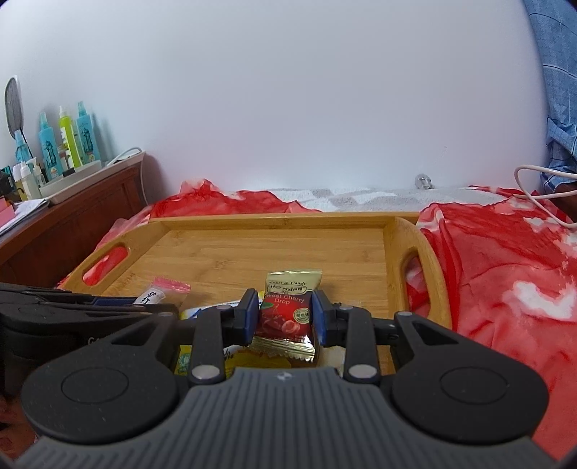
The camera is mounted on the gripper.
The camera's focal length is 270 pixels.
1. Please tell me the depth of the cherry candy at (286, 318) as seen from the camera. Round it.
13 cm
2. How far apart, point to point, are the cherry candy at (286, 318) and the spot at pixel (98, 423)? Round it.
11 cm
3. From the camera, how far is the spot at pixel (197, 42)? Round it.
46 cm
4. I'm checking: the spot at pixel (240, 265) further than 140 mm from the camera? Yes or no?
yes
